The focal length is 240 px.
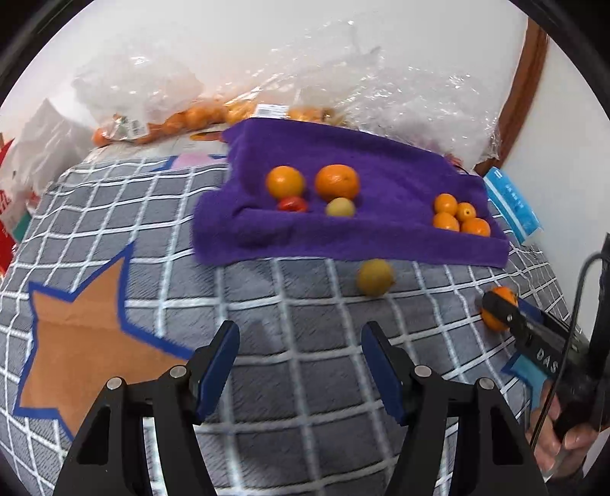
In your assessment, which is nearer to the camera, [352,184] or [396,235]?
[396,235]

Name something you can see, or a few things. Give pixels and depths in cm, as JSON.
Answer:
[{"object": "grey checked cloth", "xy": [286, 317], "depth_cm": 14.4}]

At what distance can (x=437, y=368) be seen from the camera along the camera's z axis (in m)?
0.137

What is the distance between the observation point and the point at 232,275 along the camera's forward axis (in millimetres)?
156

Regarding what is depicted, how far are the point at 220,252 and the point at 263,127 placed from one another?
0.636 ft

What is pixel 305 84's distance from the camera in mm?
297

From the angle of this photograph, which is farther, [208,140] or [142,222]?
[208,140]

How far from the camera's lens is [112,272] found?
13.4 cm

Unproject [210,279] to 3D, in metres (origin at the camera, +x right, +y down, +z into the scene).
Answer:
(-0.061, 0.009, 0.148)

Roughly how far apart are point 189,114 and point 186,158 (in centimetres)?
11.9

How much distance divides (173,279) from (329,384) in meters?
0.121

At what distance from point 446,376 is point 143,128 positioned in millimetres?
430

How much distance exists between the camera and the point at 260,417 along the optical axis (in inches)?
3.99

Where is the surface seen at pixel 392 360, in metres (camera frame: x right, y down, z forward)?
(0.035, 0.036, 0.079)

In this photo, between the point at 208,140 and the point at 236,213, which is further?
the point at 208,140

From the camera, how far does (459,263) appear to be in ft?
0.683

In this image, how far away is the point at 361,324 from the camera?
0.152 meters

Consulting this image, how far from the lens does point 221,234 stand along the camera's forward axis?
14.1 centimetres
